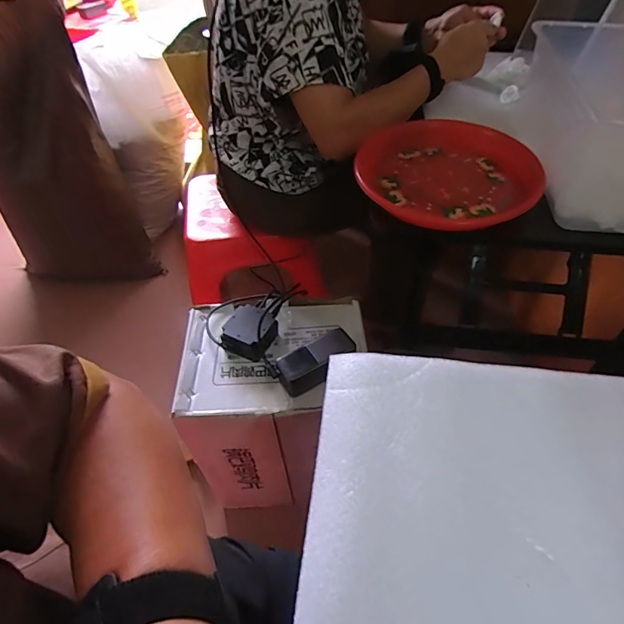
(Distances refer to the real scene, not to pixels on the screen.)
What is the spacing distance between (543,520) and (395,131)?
1.667 feet

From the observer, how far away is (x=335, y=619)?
26.0 cm

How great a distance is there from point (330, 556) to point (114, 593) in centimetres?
13.6

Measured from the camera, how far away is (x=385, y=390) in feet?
1.170

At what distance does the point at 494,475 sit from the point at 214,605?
204 mm

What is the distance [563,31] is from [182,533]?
0.730 metres

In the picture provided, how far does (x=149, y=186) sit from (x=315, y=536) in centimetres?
141.1

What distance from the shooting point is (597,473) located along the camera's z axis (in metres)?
0.303

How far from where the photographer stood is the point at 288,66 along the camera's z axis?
58.6 cm

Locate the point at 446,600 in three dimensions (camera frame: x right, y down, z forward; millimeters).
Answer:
(81, 173, 263)

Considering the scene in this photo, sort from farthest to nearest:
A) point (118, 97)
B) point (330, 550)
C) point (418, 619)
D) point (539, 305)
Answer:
point (118, 97)
point (539, 305)
point (330, 550)
point (418, 619)

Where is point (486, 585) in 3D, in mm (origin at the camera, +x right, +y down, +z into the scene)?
(108, 168, 268)

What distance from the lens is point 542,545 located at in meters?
0.279

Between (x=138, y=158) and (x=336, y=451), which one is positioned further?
(x=138, y=158)

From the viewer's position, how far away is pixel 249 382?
2.381ft

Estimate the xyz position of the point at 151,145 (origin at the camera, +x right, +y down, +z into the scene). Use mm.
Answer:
(-517, -542, 1371)

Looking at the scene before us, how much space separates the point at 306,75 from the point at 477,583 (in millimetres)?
605

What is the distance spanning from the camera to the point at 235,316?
2.517 feet

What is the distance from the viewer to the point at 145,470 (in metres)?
0.243

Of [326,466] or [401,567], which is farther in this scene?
[326,466]

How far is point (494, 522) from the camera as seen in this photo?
28.8 centimetres

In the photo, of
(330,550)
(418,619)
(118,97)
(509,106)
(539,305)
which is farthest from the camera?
(118,97)

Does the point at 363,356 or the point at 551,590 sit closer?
the point at 551,590
